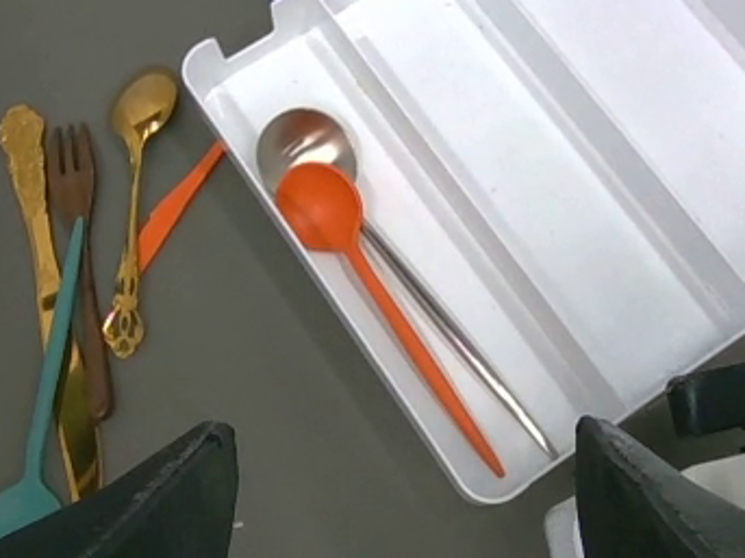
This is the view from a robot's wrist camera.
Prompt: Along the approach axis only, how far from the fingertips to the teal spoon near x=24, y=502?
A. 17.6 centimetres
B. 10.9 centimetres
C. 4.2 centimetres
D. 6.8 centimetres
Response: B. 10.9 centimetres

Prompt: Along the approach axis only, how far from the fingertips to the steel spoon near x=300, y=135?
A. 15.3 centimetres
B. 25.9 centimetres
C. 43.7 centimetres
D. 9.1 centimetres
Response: B. 25.9 centimetres

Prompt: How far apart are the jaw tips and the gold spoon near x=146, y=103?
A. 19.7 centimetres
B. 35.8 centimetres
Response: B. 35.8 centimetres

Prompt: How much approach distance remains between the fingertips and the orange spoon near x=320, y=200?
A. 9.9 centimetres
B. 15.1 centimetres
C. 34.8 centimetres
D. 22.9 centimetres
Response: D. 22.9 centimetres

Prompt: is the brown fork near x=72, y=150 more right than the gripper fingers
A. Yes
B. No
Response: B. No

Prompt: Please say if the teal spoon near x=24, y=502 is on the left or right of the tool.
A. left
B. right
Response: A. left

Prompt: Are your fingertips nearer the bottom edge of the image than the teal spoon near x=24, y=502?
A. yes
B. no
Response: B. no

